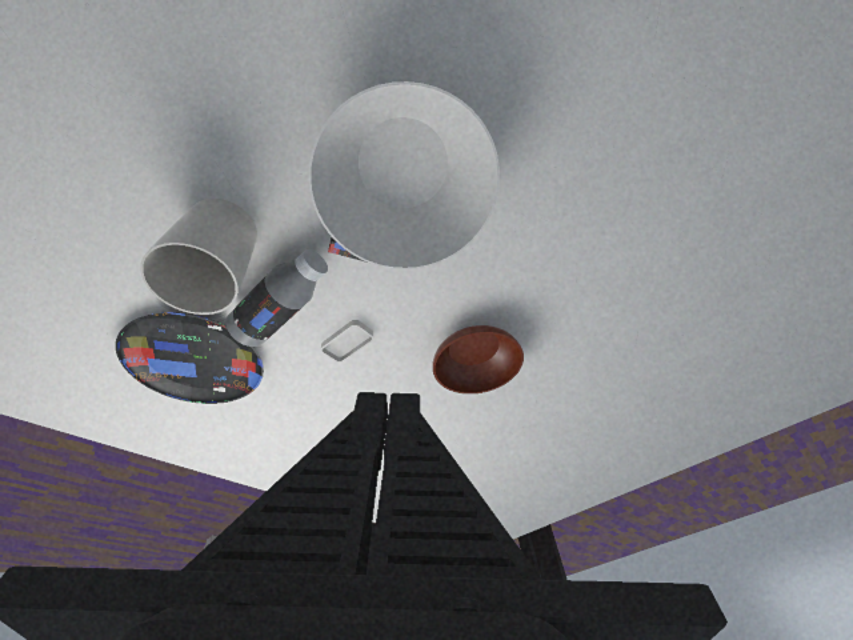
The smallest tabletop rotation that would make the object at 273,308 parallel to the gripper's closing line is 44°.
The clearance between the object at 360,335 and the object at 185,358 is 7.5 cm.
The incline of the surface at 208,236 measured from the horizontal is 88°.
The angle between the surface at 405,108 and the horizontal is 51°.
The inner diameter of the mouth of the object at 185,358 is 16.0 cm.
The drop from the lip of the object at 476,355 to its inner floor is 3.1 cm.
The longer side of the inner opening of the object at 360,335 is 6.2 cm.
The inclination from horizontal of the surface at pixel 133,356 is 18°.
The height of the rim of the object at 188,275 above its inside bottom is 8.4 cm.
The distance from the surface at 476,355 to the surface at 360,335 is 16.0 cm.
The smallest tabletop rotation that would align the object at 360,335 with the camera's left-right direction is 39°.
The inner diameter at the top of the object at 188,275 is 6.8 cm.
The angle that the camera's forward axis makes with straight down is 42°.
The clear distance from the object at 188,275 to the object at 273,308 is 2.2 cm.
